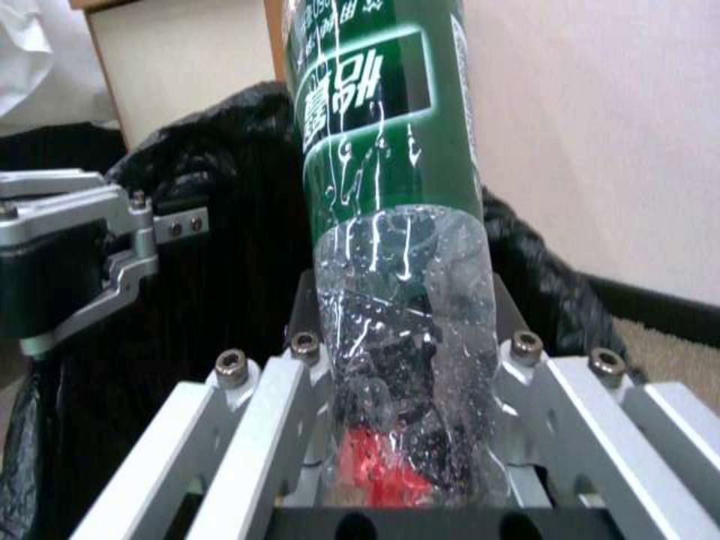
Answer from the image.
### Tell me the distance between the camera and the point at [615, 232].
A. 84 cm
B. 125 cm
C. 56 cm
C

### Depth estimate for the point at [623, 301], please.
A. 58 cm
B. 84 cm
A

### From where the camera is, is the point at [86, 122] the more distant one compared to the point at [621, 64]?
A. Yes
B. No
A

